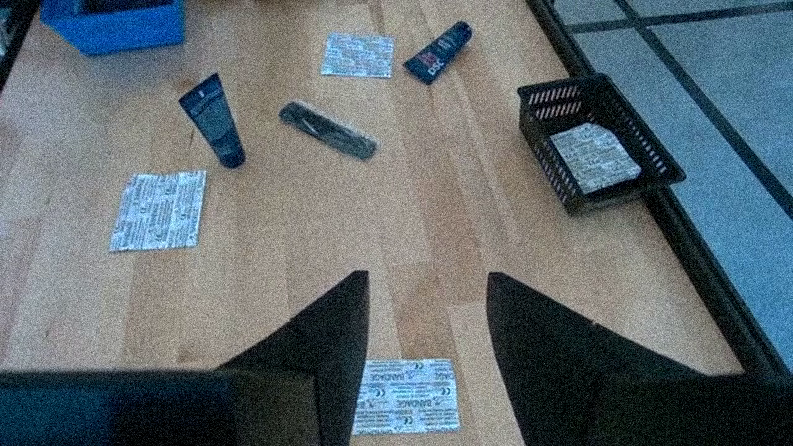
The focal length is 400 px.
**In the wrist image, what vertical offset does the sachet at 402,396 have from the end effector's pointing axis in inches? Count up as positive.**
-8

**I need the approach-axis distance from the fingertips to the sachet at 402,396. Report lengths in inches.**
6

